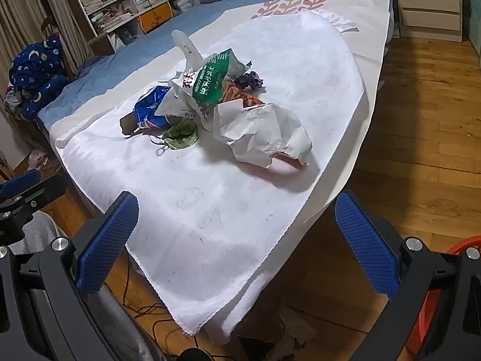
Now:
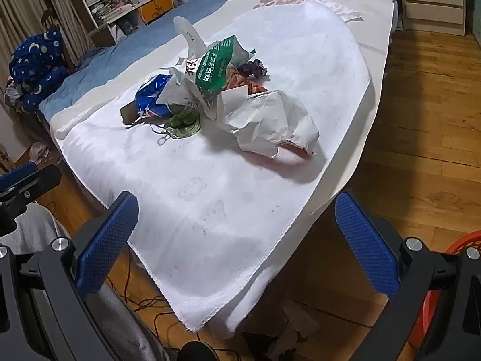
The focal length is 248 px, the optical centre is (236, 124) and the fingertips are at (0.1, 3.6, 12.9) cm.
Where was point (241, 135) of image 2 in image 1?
[236, 146]
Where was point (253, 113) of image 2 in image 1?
[248, 126]
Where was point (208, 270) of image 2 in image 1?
[205, 276]
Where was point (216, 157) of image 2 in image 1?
[212, 167]
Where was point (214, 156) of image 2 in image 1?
[211, 167]
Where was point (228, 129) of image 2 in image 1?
[224, 140]
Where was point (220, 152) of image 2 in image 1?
[217, 163]
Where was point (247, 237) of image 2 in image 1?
[242, 244]
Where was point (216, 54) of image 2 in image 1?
[212, 67]
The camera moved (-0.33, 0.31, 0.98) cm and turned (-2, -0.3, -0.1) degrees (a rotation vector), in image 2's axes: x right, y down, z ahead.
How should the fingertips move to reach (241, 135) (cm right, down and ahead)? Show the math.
Same point in image 1: (236, 146)
Lens distortion: small
With the camera's turn undone = (236, 146) rotated by (2, 0.3, 0.1) degrees = (237, 137)
Disparity in x = 237 − 241 = -4 px, too small to triangulate
Depth by eye ≈ 25.1 cm
Right of the camera = (x − centre x) × depth ÷ focal length = (241 − 236) × 25.1 ÷ 248 = 0.5 cm
Down from the camera = (y − centre y) × depth ÷ focal length = (135 − 124) × 25.1 ÷ 248 = 1.1 cm
From the fingertips = (right, down, depth) − fingertips = (0.5, 1.1, 25.1) − (0.1, 3.6, 12.9) = (0.4, -2.5, 12.2) cm
Is that point where the fingertips would close? no
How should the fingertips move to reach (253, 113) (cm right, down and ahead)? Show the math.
Same point in image 1: (248, 126)
Lens distortion: small
With the camera's turn undone = (248, 126) rotated by (2, 0.3, 0.1) degrees = (249, 117)
Disparity in x = 249 − 253 = -4 px, too small to triangulate
Depth by eye ≈ 24.0 cm
Right of the camera = (x − centre x) × depth ÷ focal length = (253 − 236) × 24.0 ÷ 248 = 1.6 cm
Down from the camera = (y − centre y) × depth ÷ focal length = (113 − 124) × 24.0 ÷ 248 = -1.1 cm
From the fingertips = (right, down, depth) − fingertips = (1.6, -1.1, 24.0) − (0.1, 3.6, 12.9) = (1.5, -4.7, 11.1) cm
Is that point where the fingertips would close? no
